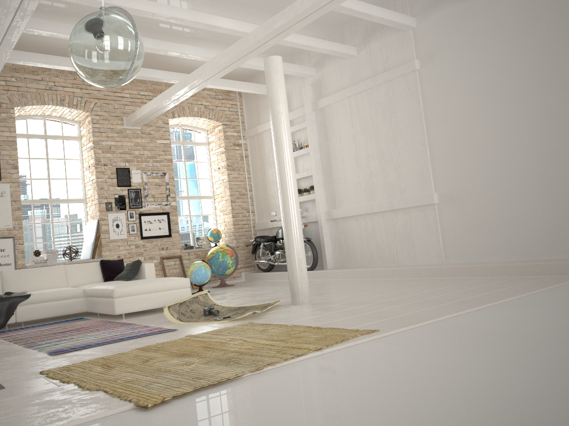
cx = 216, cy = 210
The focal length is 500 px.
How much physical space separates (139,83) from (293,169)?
5545 mm

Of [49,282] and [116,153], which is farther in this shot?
[116,153]

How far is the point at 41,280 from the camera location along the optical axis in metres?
7.56

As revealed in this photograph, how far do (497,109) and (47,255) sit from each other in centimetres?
788

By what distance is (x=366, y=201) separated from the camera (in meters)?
9.16

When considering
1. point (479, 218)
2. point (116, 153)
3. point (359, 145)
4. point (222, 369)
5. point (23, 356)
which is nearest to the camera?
point (222, 369)

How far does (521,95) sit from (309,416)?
21.7ft

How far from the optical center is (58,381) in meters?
3.25

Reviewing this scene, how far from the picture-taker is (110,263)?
8.15 m

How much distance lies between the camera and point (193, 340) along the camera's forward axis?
4261 millimetres

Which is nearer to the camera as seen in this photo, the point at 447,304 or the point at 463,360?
the point at 463,360

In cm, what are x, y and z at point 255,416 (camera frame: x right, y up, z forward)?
(18, -94, 225)

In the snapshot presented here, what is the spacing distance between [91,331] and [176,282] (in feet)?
5.28

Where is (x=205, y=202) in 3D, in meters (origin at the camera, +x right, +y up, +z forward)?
(-0.26, 0.19, 11.90)

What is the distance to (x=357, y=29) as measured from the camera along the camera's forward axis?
9195 mm

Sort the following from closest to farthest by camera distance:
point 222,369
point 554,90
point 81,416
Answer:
1. point 81,416
2. point 222,369
3. point 554,90

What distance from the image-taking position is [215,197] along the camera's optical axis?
12.0m

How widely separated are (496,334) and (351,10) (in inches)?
217

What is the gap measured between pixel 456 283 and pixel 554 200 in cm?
176

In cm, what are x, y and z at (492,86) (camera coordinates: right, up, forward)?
(404, 181, 725)

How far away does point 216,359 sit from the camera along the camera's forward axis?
3.39 meters

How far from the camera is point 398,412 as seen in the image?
2110mm

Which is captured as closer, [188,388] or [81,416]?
[81,416]
